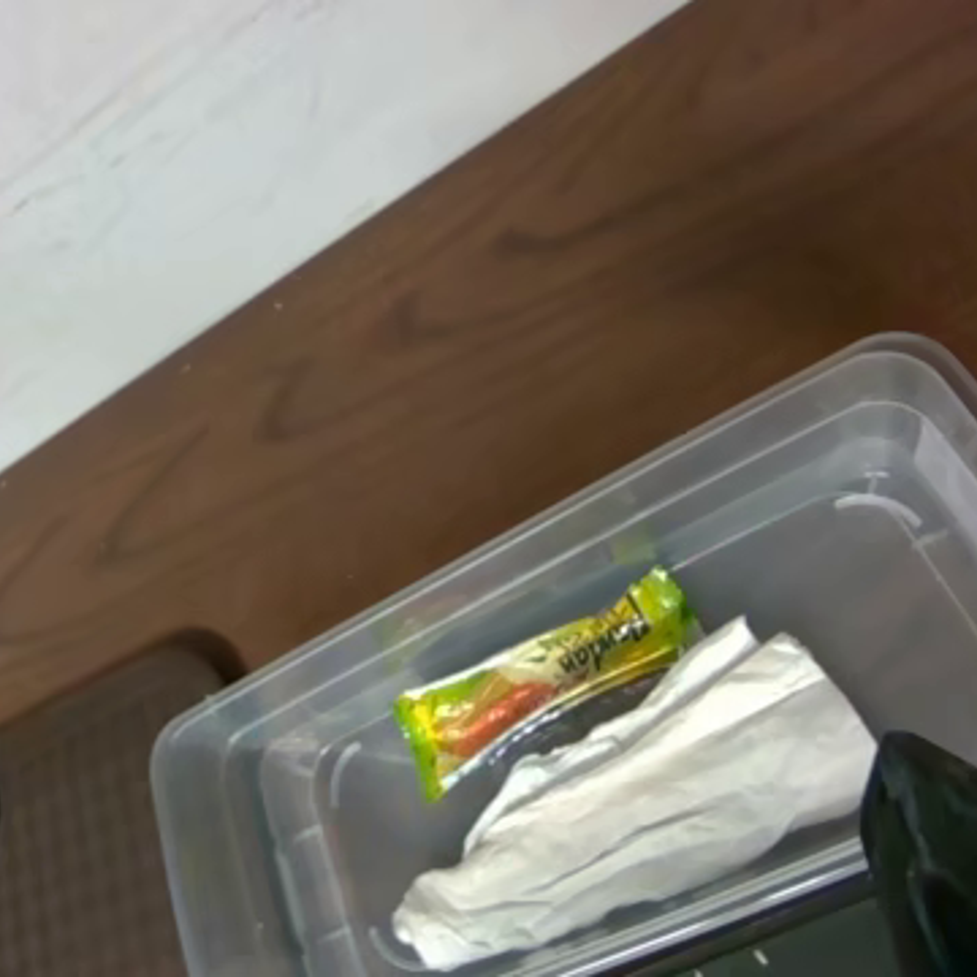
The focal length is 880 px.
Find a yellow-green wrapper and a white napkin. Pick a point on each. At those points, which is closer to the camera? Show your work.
Yellow-green wrapper: pixel (495, 701), depth ≈ 36.3 cm
White napkin: pixel (647, 810), depth ≈ 32.9 cm
Compare the depths: 32.9 < 36.3
Answer: white napkin
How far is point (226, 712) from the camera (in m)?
0.352
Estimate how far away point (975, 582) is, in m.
0.319
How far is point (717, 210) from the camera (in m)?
0.420
